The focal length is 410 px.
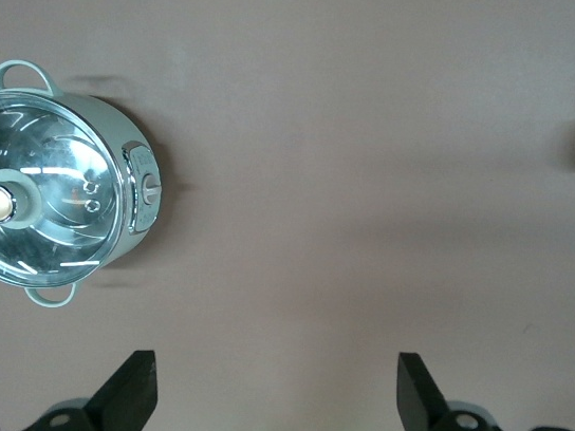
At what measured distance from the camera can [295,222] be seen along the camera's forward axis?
0.63 metres

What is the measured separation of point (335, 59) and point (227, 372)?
0.53m

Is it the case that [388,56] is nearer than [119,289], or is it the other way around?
[388,56]

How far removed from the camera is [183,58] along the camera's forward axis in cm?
59.0

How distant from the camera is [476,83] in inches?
22.63

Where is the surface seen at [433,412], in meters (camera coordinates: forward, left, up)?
(0.112, -0.041, -0.055)

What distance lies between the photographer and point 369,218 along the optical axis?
0.63 meters

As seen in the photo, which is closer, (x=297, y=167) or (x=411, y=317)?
(x=297, y=167)

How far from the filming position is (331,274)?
64.8 cm

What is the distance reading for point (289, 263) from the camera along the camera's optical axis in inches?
25.54

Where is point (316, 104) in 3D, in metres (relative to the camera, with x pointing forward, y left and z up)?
(0.593, -0.043, 0.161)

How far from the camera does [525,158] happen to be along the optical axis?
1.946 ft

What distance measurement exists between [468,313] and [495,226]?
0.15m

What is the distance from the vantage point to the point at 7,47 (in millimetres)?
600

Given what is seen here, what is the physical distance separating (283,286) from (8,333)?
18.74 inches

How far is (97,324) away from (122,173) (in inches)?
12.73
